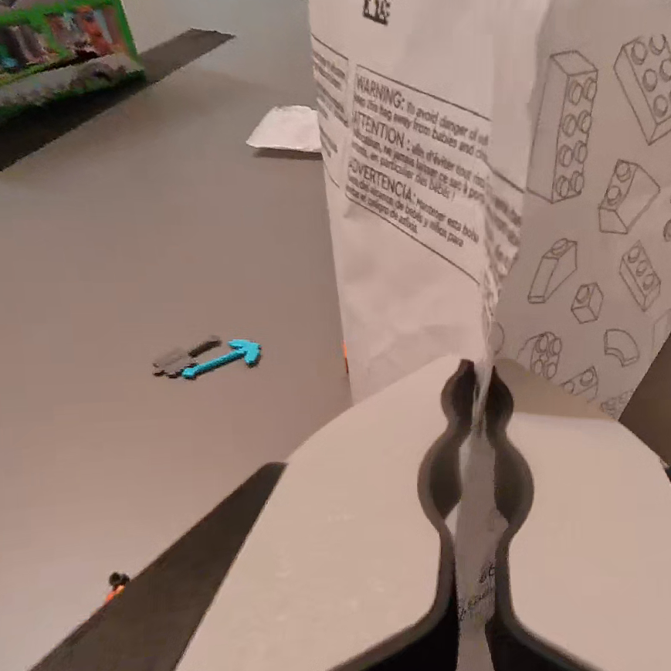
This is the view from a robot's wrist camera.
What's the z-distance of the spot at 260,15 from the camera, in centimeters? It's 74.1cm away.
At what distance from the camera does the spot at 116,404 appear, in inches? Estimated at 11.4in.
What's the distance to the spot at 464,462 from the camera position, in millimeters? 129mm, roughly.
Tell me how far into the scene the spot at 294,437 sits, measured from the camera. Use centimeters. Around 26.6cm.
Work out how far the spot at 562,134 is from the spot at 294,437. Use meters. It's about 0.184m.
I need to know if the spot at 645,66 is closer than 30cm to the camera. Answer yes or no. yes
